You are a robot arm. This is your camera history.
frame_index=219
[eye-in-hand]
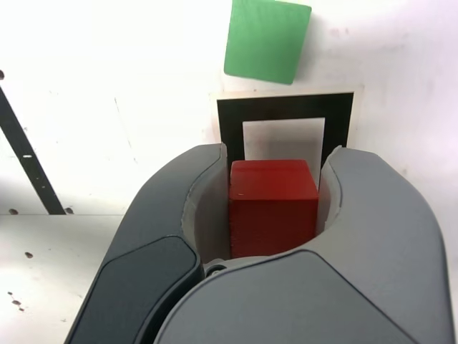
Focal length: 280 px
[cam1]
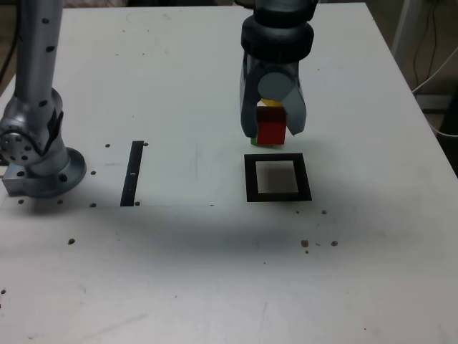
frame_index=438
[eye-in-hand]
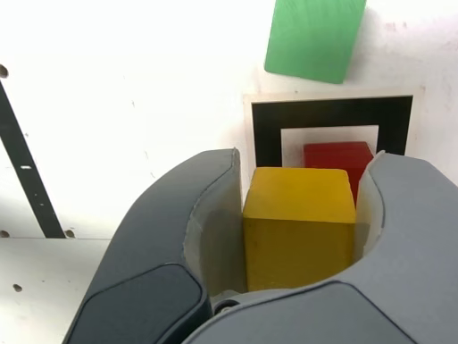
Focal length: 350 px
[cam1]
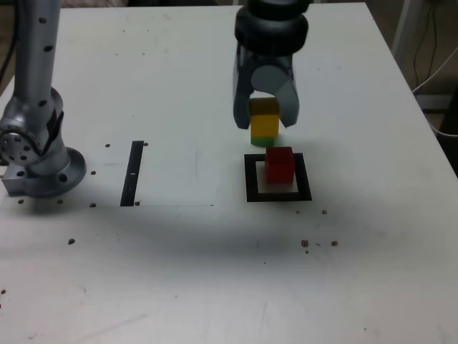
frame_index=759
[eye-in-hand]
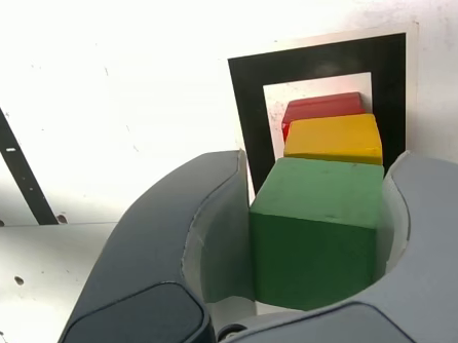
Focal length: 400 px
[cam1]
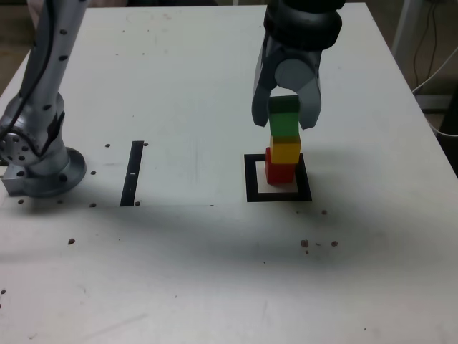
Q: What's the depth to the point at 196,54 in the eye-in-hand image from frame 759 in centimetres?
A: 23.9 cm
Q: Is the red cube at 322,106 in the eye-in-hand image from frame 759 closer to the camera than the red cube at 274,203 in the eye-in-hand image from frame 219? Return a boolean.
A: false
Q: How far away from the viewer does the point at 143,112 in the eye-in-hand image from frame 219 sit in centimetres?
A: 21.9 cm
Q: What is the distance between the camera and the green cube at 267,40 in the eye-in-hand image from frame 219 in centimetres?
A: 14.7 cm
